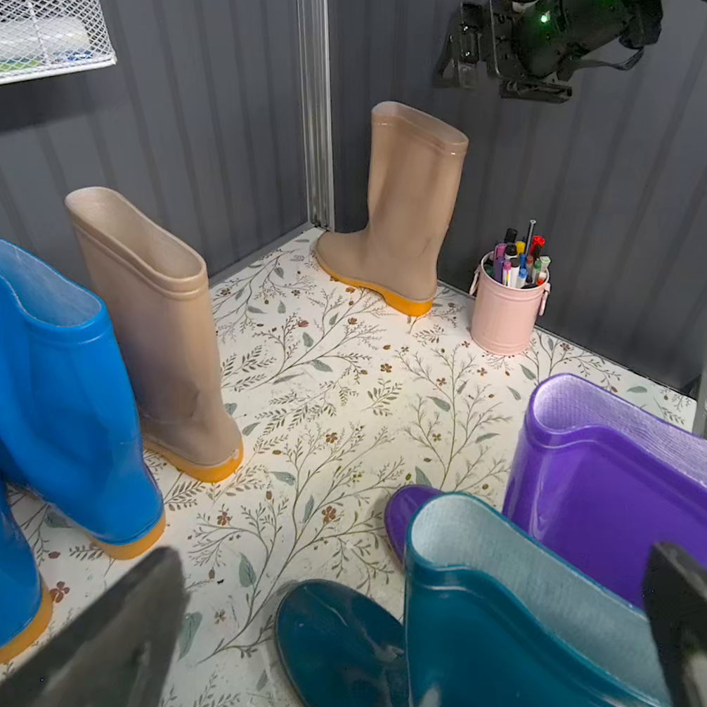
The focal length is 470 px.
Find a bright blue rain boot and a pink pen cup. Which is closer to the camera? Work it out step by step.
Bright blue rain boot: at (24, 327), depth ~ 31.5 cm
Pink pen cup: at (506, 312), depth ~ 65.5 cm
Compare the depths: 31.5 < 65.5
Closer: bright blue rain boot
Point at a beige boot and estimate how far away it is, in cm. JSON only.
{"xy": [384, 256], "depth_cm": 73.0}
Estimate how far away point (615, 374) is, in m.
0.69
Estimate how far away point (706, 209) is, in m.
0.60
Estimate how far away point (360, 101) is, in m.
0.81
